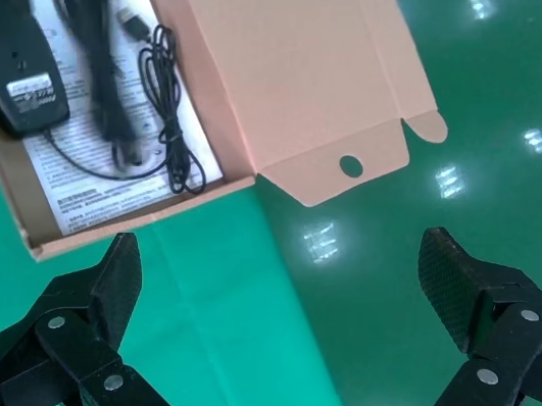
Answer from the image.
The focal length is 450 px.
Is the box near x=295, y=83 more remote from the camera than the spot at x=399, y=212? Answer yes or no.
No
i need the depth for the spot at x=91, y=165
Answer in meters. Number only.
0.362
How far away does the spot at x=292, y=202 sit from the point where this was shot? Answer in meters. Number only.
0.470
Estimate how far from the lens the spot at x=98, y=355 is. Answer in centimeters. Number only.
8.6
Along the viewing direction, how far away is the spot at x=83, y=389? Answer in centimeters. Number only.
7.9
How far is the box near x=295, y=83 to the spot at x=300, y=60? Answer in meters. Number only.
0.023
